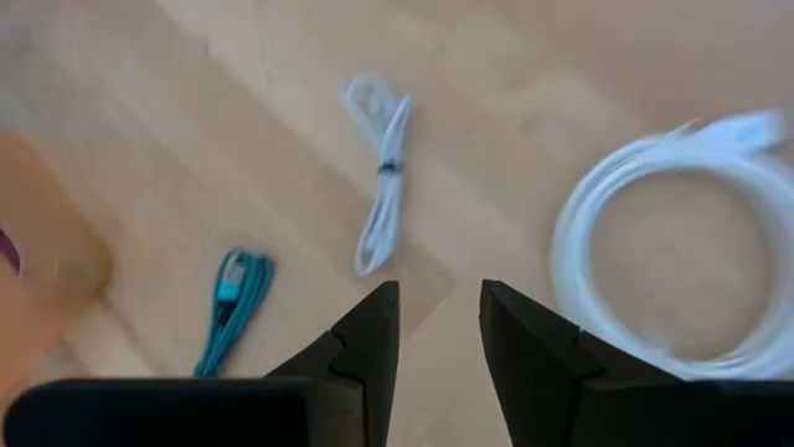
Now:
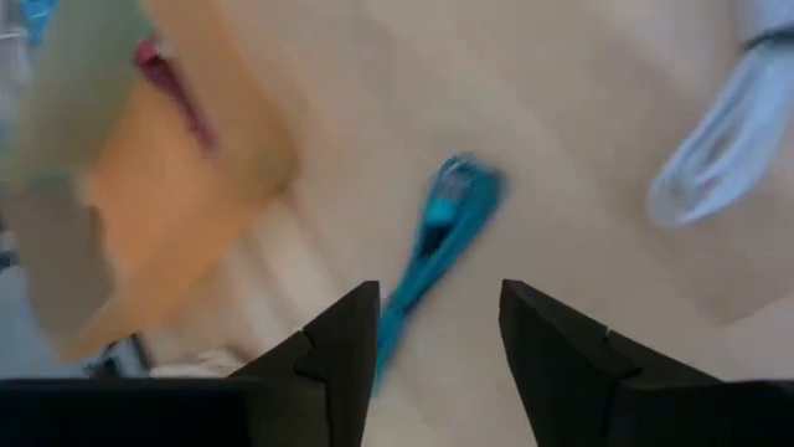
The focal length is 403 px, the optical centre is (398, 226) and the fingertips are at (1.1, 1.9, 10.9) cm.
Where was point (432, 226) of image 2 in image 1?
[222, 303]
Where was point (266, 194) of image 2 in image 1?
[82, 300]
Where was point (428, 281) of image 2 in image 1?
[225, 347]
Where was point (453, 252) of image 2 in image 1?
[241, 321]
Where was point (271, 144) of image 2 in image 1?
[86, 256]
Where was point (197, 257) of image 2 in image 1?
[13, 365]
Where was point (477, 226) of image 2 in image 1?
[255, 298]
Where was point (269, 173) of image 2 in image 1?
[82, 281]
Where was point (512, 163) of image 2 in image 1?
[275, 249]
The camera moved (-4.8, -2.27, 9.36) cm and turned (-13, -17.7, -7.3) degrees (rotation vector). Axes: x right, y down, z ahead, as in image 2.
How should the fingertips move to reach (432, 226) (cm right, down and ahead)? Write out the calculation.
In image 1: (222, 303)
Lens distortion: small
Corrected for the turn = (222, 303) rotated by (13, 17.7, 7.3) degrees = (356, 194)
Shift in x = 356 - 432 = -76 px
Pixels from centre = 356 - 398 = -42 px
Depth = (focal length * move right - pixels from centre * move ahead) / shift = (403 * (-4.8) - (-42) * 9.36) / (-76) = (-1934.4 - (-393.12)) / (-76) = -1541.28 / (-76) = 20.3 cm
Right of the camera = (x - centre x) * depth / focal length = (432 - 398) * 20.3 / 403 = 1.7 cm
Down from the camera = (y - centre y) * depth / focal length = (226 - 226) * 20.3 / 403 = 0.0 cm
Offset = (right, down, depth) - fingertips = (1.7, 0.0, 20.3) - (1.1, 1.9, 10.9) = (0.6, -1.9, 9.4) cm
Would the fingertips close on that exact spot? no
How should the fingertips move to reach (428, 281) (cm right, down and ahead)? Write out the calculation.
In image 1: (225, 347)
Lens distortion: small
Corrected for the turn = (225, 347) rotated by (13, 17.7, 7.3) degrees = (356, 233)
Shift in x = 356 - 428 = -72 px
Pixels from centre = 356 - 398 = -42 px
Depth = (focal length * move right - pixels from centre * move ahead) / shift = (403 * (-4.8) - (-42) * 9.36) / (-72) = (-1934.4 - (-393.12)) / (-72) = -1541.28 / (-72) = 21.4 cm
Right of the camera = (x - centre x) * depth / focal length = (428 - 398) * 21.4 / 403 = 1.6 cm
Down from the camera = (y - centre y) * depth / focal length = (281 - 226) * 21.4 / 403 = 2.9 cm
Offset = (right, down, depth) - fingertips = (1.6, 2.9, 21.4) - (1.1, 1.9, 10.9) = (0.5, 1.0, 10.5) cm
Would the fingertips close on that exact spot? no
